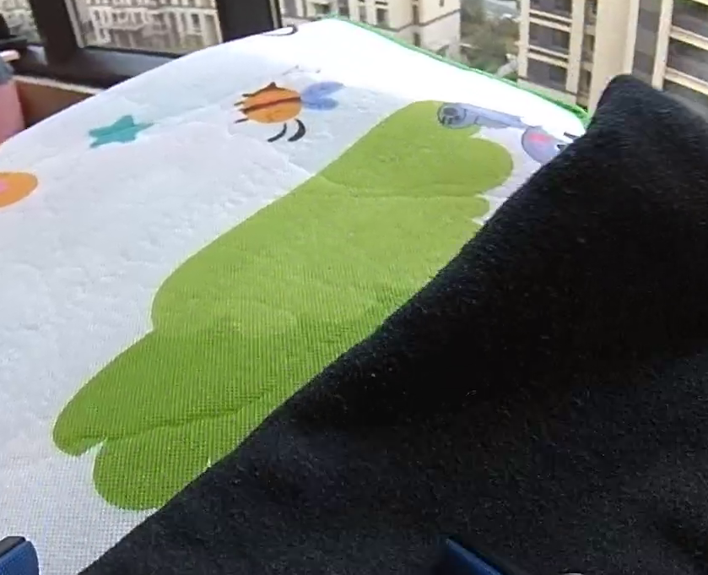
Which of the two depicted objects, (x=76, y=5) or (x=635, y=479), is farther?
(x=76, y=5)

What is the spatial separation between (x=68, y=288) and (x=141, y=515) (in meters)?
0.126

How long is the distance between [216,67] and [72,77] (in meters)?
1.146

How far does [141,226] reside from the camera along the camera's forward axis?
0.287 meters

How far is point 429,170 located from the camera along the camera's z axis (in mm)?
310

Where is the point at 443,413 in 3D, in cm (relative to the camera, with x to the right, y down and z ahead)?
(2.4, 3.2, 16.0)

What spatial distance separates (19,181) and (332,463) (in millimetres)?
289

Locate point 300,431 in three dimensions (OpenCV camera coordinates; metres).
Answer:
(-0.013, 0.036, 0.159)

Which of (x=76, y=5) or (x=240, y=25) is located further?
(x=76, y=5)

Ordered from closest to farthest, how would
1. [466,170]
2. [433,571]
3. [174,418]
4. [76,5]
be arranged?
[433,571], [174,418], [466,170], [76,5]

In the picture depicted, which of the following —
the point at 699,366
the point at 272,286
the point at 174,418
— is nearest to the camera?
the point at 699,366

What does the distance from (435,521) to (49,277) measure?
0.672ft

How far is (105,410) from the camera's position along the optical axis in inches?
7.91

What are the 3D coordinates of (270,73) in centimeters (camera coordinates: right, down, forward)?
(-5.3, -15.2, 42.6)

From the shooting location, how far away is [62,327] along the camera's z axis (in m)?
0.236

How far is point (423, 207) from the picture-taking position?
11.27 inches

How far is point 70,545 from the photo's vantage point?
6.31 inches

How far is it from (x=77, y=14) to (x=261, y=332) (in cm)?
152.6

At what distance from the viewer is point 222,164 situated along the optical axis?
12.86 inches

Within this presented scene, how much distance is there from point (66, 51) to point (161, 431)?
156.9 cm

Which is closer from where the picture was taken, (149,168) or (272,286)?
(272,286)

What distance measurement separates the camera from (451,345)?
0.163 meters

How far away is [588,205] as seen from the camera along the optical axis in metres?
0.165
